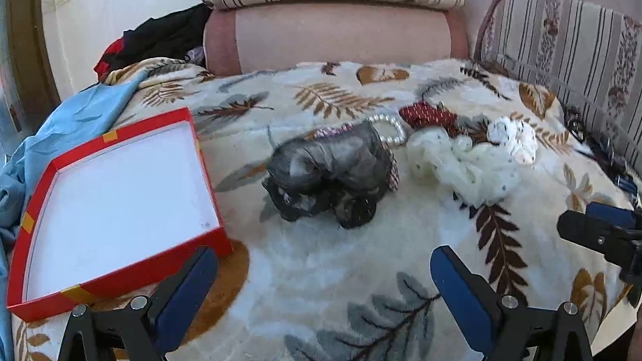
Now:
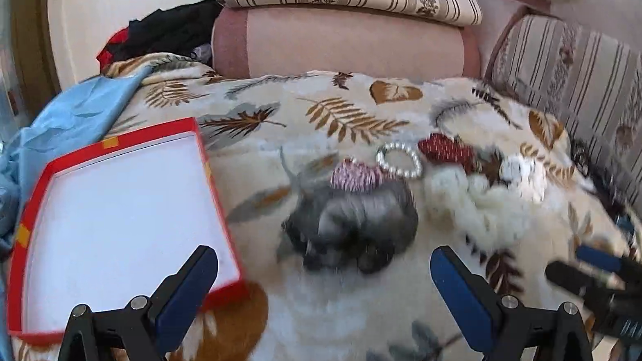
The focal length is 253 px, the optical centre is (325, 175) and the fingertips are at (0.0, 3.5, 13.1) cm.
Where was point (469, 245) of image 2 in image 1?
[458, 201]
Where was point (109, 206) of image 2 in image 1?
[108, 190]
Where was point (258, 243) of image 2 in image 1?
[243, 207]
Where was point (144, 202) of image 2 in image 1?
[140, 183]
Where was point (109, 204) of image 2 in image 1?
[108, 188]
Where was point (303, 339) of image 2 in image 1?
[283, 291]
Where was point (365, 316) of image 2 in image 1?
[347, 268]
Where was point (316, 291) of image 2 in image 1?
[298, 246]
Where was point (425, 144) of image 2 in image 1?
[405, 110]
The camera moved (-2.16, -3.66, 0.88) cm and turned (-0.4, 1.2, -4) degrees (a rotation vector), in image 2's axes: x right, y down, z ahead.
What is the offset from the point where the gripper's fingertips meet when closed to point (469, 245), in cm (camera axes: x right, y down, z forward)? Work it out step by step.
Match in image 1: (458, 201)
Lens distortion: too large to triangulate
Depth ≈ 21.0 cm
Right of the camera ≈ 14.1 cm
Down from the camera ≈ 6.9 cm
Offset = (right, down, depth) − fingertips = (14.1, 6.9, 21.0) − (0.0, 3.5, 13.1) = (14.1, 3.4, 7.9) cm
Between the fingers? no
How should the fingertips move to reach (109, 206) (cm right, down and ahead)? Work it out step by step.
Match in image 1: (108, 190)
Lens distortion: too large to triangulate
Depth ≈ 19.7 cm
Right of the camera ≈ -23.4 cm
Down from the camera ≈ 3.4 cm
Offset = (right, down, depth) − fingertips = (-23.4, 3.4, 19.7) − (0.0, 3.5, 13.1) = (-23.4, -0.1, 6.6) cm
Between the fingers? no
